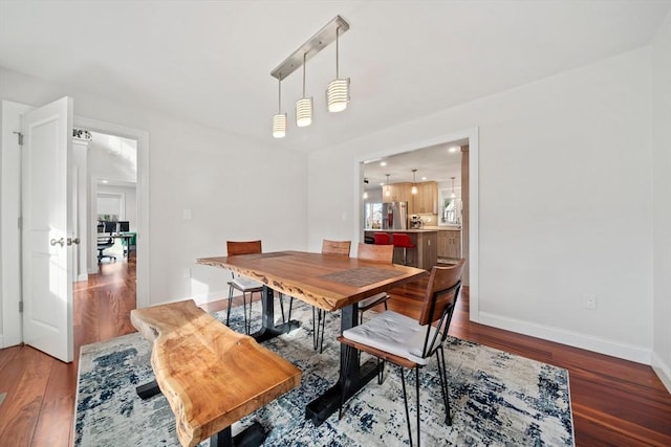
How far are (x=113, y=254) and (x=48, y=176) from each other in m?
7.76

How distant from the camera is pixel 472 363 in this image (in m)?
1.90

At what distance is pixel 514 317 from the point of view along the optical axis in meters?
2.49

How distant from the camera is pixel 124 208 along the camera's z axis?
10.1 m

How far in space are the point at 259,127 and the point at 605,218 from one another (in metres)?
3.68

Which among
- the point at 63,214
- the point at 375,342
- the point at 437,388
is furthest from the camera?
the point at 63,214

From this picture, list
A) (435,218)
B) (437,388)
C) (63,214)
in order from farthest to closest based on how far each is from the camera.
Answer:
1. (435,218)
2. (63,214)
3. (437,388)

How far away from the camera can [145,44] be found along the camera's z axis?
1.87m

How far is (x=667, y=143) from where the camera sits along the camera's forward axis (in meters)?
1.70

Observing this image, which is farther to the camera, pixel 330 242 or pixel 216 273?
pixel 216 273

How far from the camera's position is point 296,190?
4578mm

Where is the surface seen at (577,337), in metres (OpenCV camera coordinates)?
(2.03, 0.96, 2.18)

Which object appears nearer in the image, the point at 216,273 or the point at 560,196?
the point at 560,196

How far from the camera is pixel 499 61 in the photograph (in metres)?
2.07

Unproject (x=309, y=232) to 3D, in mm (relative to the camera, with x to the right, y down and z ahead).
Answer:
(-465, 171, 4711)

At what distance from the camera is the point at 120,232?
789 centimetres

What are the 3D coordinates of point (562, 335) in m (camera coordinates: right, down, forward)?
(1.96, 0.97, 2.25)

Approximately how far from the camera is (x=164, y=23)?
5.53 feet

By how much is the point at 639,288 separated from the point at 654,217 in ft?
1.78

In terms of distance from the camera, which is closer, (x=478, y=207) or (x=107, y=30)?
(x=107, y=30)

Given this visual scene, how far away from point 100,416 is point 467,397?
6.71 ft

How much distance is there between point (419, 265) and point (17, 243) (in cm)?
537

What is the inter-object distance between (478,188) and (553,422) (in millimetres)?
1975
